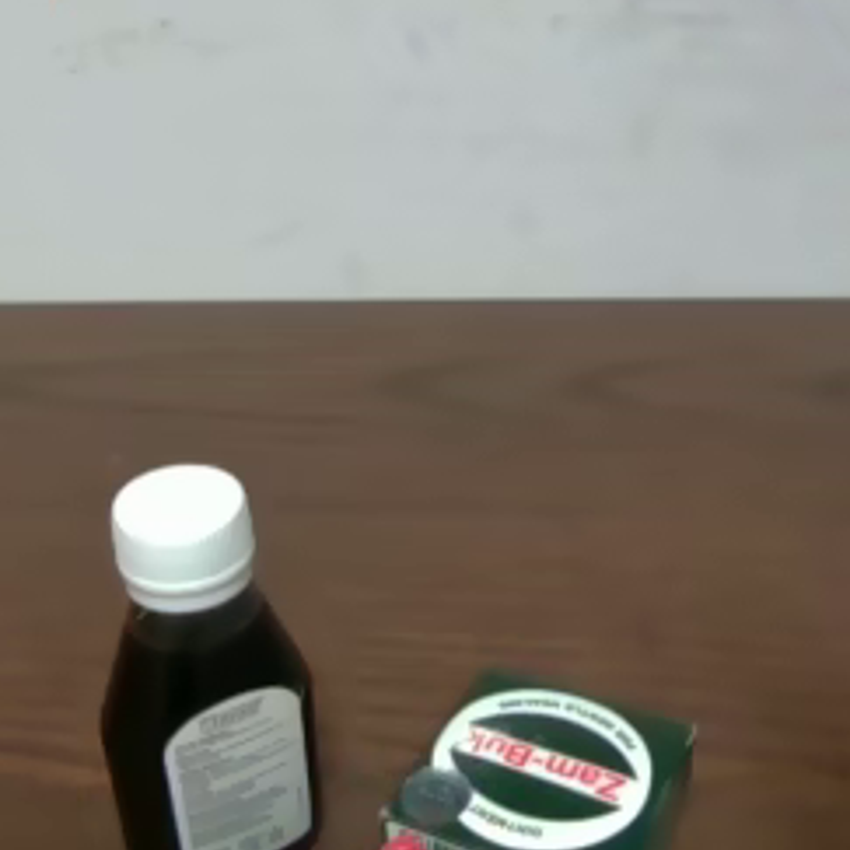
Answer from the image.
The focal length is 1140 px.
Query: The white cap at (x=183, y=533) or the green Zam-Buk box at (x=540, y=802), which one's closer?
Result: The white cap
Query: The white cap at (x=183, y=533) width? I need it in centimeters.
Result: 3.0cm
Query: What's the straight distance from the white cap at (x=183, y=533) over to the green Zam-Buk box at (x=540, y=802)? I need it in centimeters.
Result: 11.4cm
